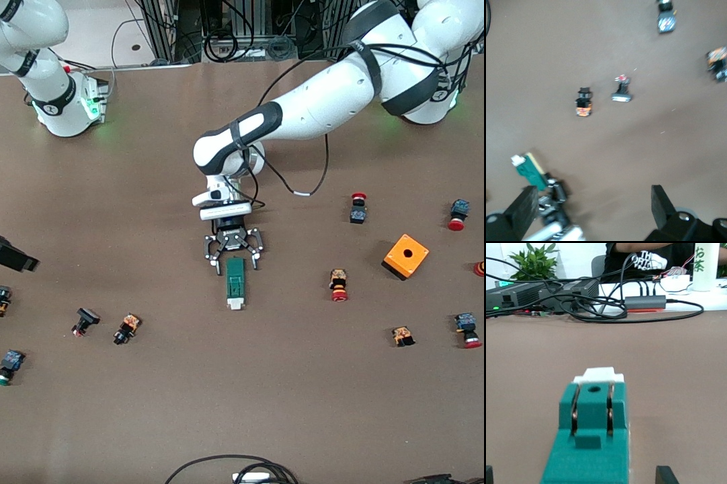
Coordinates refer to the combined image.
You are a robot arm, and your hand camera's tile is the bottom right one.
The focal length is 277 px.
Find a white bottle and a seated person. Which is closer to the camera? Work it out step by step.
White bottle: pixel (707, 249), depth ≈ 83.5 cm
Seated person: pixel (652, 243), depth ≈ 142.2 cm
Comparison: 83.5 < 142.2
Closer to the camera: white bottle
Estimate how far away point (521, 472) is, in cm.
18.6
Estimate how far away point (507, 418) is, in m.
0.251
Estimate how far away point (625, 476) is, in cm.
13.6
